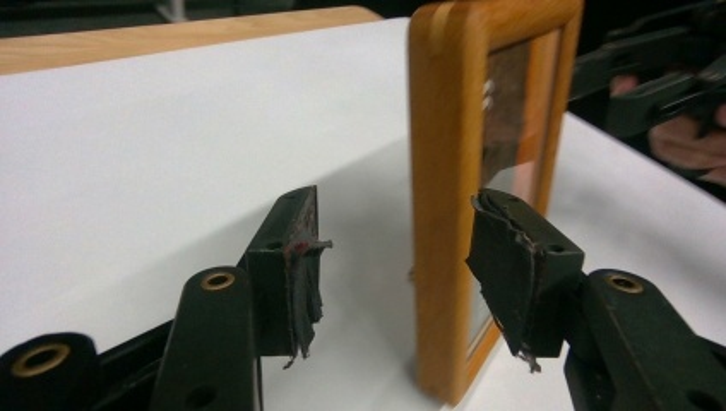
- How much more distant than pixel (523,290) is pixel (581,233) in centimeters?
- Roughly 24.0 cm
- Depth-wise, which is further back, pixel (694,53) or pixel (69,91)?
- Pixel (69,91)
- From the camera, how far is pixel (297,77) in centimeters?
- Roughly 36.5 cm
- Pixel (685,125) or pixel (543,300): which one is nearer the camera?
- Pixel (543,300)
